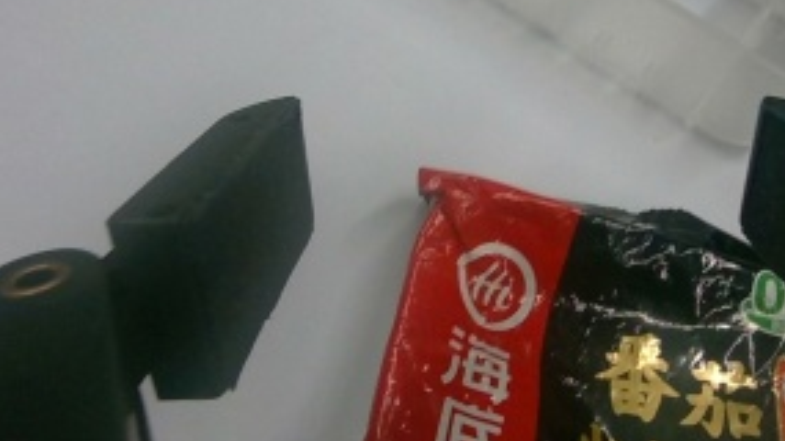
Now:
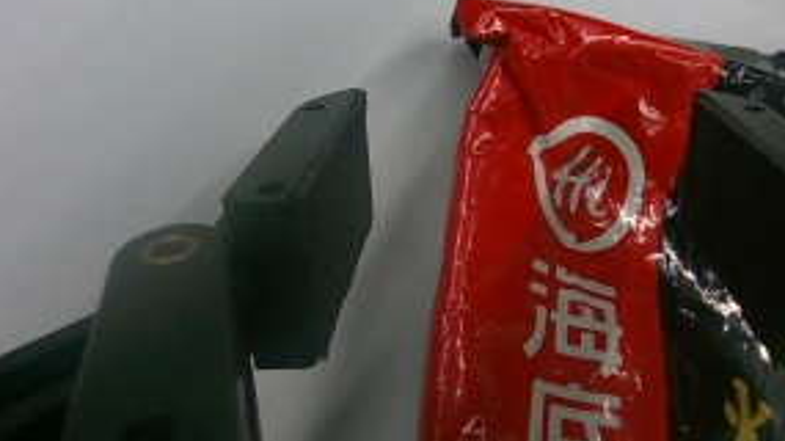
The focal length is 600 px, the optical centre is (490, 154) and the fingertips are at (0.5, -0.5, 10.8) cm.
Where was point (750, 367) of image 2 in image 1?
[604, 418]
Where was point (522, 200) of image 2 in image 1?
[449, 290]
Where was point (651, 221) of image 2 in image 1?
[539, 315]
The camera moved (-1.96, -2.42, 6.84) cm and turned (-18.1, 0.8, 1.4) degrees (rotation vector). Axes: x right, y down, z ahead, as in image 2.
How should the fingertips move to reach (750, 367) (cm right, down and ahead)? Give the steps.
Match in image 1: (604, 418)
Lens distortion: small
Without the rotation = (604, 418) rotated by (18.1, -0.8, -1.4) degrees = (590, 211)
Shift in x = 590 - 750 = -160 px
Pixels from centre = 590 - 490 = 100 px
Depth = (focal length * move right - pixels from centre * move ahead) / shift = (600 * (-1.96) - 100 * 6.84) / (-160) = (-1176 - 684) / (-160) = -1860 / (-160) = 11.6 cm
Right of the camera = (x - centre x) * depth / focal length = (750 - 490) * 11.6 / 600 = 5.0 cm
Down from the camera = (y - centre y) * depth / focal length = (367 - 154) * 11.6 / 600 = 4.1 cm
From the fingertips = (right, down, depth) - fingertips = (5.0, 4.1, 11.6) - (0.5, -0.5, 10.8) = (4.5, 4.6, 0.8) cm
Between the fingers? no
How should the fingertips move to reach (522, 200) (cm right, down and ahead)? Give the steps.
Match in image 1: (449, 290)
Lens distortion: small
Without the rotation = (449, 290) rotated by (18.1, -0.8, -1.4) degrees = (442, 99)
Shift in y = 99 - 200 = -101 px
Pixels from centre = 99 - 154 = -55 px
Depth = (focal length * move down - pixels from centre * move ahead) / shift = (600 * (-2.42) - (-55) * 6.84) / (-101) = (-1452 - (-376.2)) / (-101) = -1075.8 / (-101) = 10.7 cm
Right of the camera = (x - centre x) * depth / focal length = (522 - 490) * 10.7 / 600 = 0.6 cm
Down from the camera = (y - centre y) * depth / focal length = (200 - 154) * 10.7 / 600 = 0.8 cm
From the fingertips = (right, down, depth) - fingertips = (0.6, 0.8, 10.7) - (0.5, -0.5, 10.8) = (0.1, 1.3, -0.1) cm
Between the fingers? maybe
